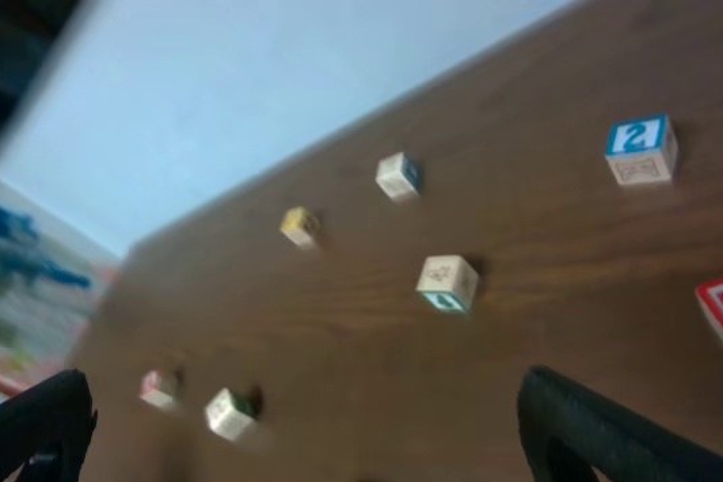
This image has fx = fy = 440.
Input: What advance is still needed to bring the fingertips level with the blue-marked cube at pixel (398, 177) (mm)? Reply in plain English.
Output: The forward offset of the blue-marked cube at pixel (398, 177) from the gripper's fingertips along the gripper's axis is 355 millimetres.
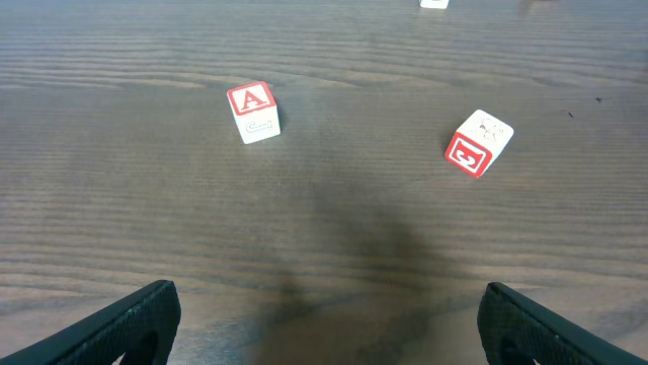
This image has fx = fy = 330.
Input: What advance is still needed to bring the fingertips level with the cube at pixel (482, 136) (mm)? Reply in plain English.
Output: The forward offset of the cube at pixel (482, 136) from the gripper's fingertips along the gripper's axis is 142 millimetres.
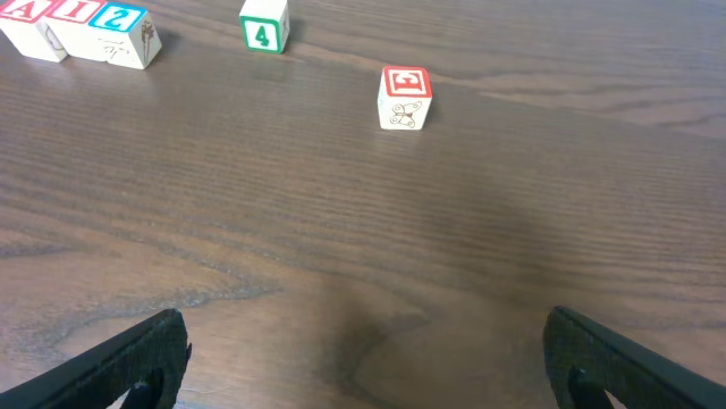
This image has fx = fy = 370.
Input: What advance is still needed to bring the fingertips level with the red-faced cube at pixel (404, 92) (mm)? Reply in plain English.
Output: The forward offset of the red-faced cube at pixel (404, 92) from the gripper's fingertips along the gripper's axis is 174 millimetres.
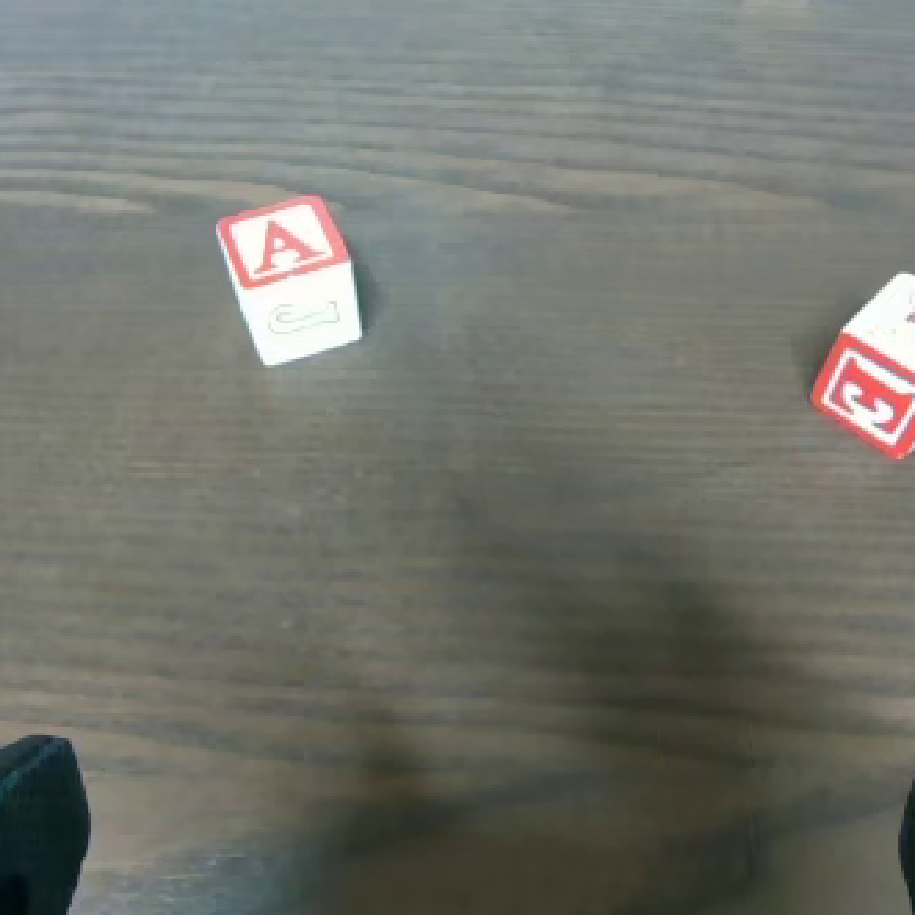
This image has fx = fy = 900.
Input: What advance is still needed to bring the fingertips level with the red-faced cube at pixel (288, 258) (mm)? Reply in plain English.
Output: The forward offset of the red-faced cube at pixel (288, 258) from the gripper's fingertips along the gripper's axis is 166 millimetres.
